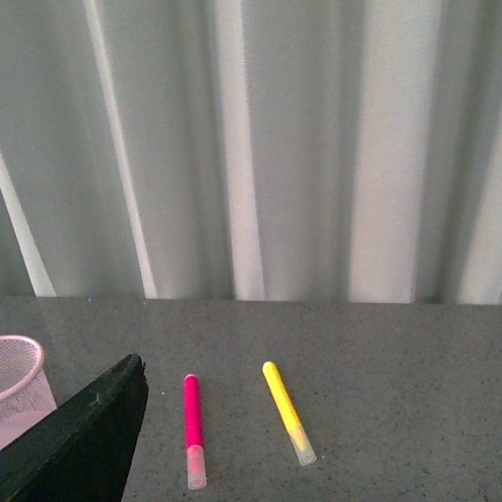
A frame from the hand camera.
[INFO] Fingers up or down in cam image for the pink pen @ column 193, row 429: down
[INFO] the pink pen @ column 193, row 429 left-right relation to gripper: left
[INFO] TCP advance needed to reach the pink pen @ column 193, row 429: 22.8cm
